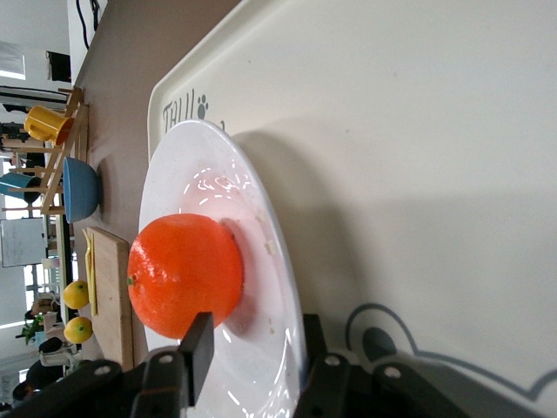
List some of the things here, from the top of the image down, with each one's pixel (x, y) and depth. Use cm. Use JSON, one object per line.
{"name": "yellow mug", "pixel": [43, 124], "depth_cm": 72.5}
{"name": "white tray", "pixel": [404, 154], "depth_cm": 12.2}
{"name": "teal mug", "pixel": [10, 180], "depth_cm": 83.0}
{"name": "blue bowl", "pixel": [81, 184], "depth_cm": 63.9}
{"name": "orange fruit", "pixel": [181, 266], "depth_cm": 18.0}
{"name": "yellow lemon", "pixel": [76, 296], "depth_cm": 79.7}
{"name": "wooden cutting board", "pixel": [112, 325], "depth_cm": 54.3}
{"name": "yellow lemon", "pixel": [77, 330], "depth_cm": 82.2}

